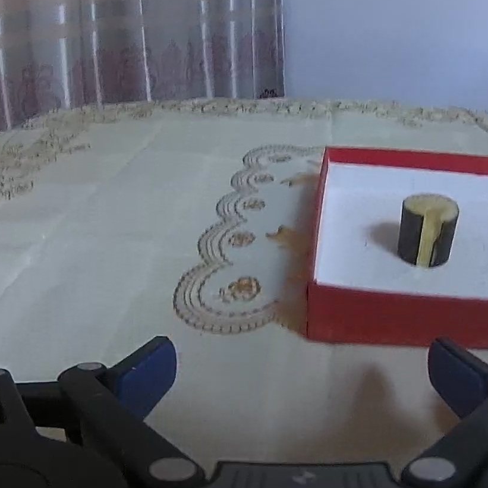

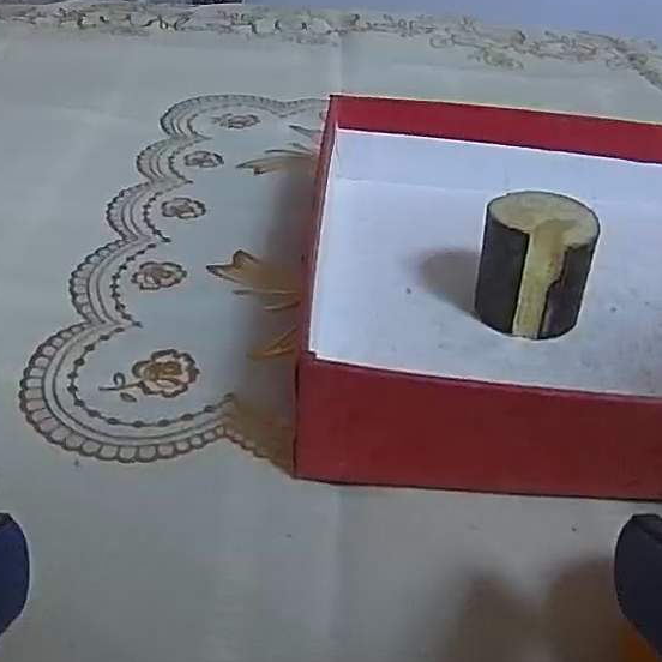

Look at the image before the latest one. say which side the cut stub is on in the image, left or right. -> right
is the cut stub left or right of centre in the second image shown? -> right
